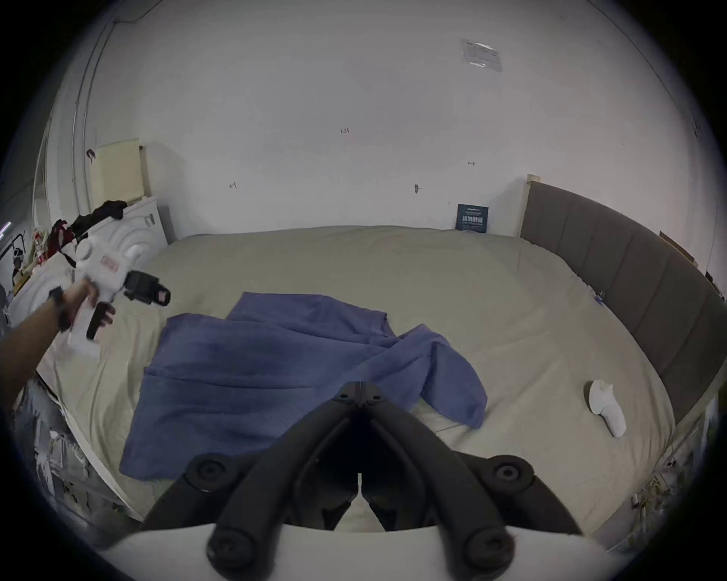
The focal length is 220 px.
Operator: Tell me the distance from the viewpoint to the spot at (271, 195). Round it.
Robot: 100 centimetres
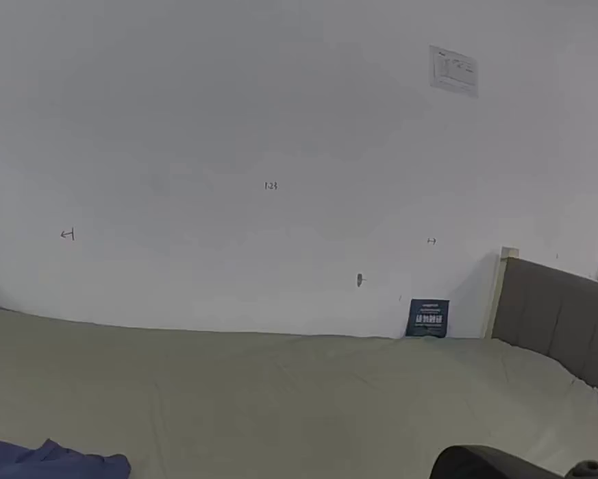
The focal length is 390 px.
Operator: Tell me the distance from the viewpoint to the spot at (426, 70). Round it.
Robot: 133 centimetres
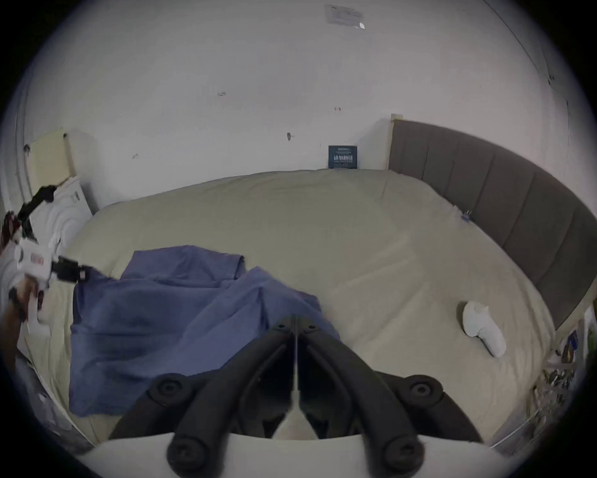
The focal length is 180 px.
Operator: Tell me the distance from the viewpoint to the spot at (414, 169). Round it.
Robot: 70 centimetres
